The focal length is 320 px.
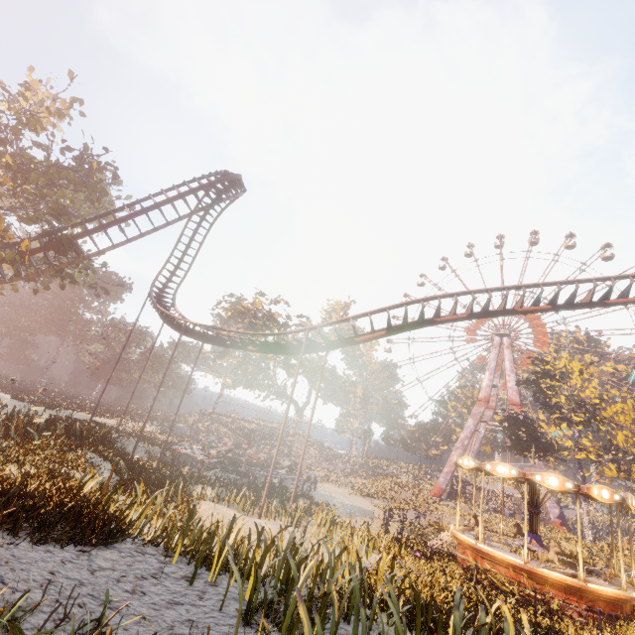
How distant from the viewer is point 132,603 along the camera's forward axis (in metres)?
3.86

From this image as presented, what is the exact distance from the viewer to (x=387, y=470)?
70.4 m

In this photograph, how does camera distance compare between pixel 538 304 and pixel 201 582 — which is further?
pixel 538 304

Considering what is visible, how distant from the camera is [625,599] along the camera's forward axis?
12680mm

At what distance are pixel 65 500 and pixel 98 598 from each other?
3.58 meters

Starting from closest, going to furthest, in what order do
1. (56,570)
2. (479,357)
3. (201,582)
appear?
(56,570), (201,582), (479,357)

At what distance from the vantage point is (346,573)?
7.39 metres

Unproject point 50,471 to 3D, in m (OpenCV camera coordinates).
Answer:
(-7.74, 4.46, 9.19)

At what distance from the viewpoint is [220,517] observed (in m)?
13.1

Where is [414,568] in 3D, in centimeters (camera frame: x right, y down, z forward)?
(344, 891, 1130)

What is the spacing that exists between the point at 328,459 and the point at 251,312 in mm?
31231

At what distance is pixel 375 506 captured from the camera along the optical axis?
1043 inches

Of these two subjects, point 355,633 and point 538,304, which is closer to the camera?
point 355,633

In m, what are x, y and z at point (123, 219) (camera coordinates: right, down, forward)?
(-12.26, -6.18, 20.06)

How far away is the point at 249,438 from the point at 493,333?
156ft

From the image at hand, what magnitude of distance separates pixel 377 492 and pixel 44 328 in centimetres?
6641

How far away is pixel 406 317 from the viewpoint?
54.8 feet

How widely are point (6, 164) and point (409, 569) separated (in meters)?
27.1

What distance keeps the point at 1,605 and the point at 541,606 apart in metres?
16.3

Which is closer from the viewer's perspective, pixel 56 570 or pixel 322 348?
pixel 56 570

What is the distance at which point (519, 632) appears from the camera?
6320 millimetres

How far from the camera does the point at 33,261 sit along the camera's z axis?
63.5 ft

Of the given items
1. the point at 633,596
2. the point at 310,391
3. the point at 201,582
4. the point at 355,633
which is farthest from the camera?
the point at 310,391
